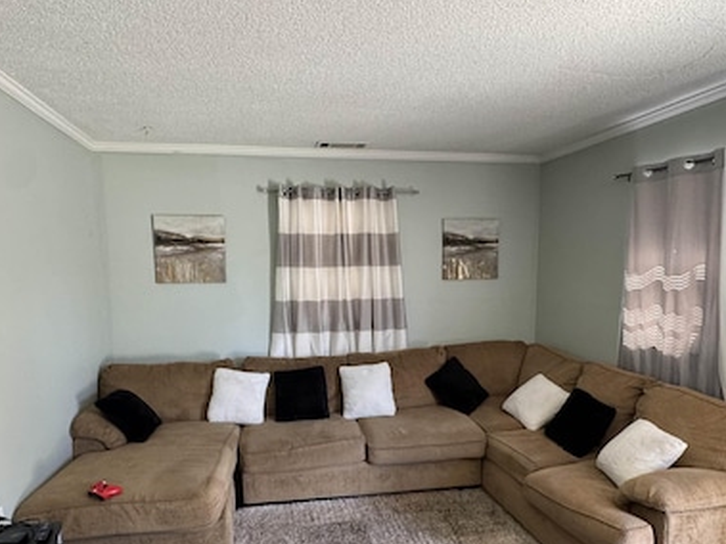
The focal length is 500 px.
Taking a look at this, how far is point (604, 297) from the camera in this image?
368 centimetres

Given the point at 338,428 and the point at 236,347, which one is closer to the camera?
the point at 338,428

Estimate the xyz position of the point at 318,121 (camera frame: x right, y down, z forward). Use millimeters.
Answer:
(-284, -931, 3305)

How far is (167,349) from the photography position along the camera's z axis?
394cm

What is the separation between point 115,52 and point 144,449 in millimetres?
2112

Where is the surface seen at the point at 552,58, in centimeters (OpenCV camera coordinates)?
(85, -94, 238)

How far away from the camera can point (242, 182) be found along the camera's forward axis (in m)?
4.04

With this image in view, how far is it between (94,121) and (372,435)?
268cm

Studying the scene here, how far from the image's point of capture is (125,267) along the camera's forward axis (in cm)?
388

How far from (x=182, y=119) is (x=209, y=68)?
0.94 metres

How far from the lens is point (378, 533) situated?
2.76 m

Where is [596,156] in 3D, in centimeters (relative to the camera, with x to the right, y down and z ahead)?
(174, -83, 386)

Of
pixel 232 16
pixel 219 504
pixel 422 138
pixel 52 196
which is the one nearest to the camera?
pixel 232 16

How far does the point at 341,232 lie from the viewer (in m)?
4.12

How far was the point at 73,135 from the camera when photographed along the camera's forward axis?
3.35 meters

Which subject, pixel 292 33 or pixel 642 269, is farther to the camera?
pixel 642 269

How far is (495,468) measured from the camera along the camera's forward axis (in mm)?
3151

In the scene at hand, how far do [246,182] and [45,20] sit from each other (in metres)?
2.14

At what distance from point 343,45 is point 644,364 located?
263cm

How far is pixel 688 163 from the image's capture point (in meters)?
2.90

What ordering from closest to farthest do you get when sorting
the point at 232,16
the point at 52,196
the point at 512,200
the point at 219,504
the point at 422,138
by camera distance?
1. the point at 232,16
2. the point at 219,504
3. the point at 52,196
4. the point at 422,138
5. the point at 512,200

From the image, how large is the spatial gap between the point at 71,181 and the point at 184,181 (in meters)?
0.86

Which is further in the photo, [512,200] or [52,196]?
[512,200]
